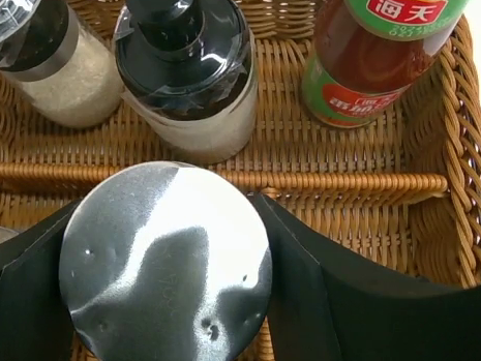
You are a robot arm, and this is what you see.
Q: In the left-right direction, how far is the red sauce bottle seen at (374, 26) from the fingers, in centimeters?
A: 7.0 centimeters to the right
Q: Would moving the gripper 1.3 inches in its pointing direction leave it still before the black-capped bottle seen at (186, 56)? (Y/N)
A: Y
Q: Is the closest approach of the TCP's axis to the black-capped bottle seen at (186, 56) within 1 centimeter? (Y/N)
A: N
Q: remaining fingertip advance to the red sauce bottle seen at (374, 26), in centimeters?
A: 4.1 centimeters
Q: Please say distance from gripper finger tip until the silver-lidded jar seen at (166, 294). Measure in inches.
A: 2.1 inches
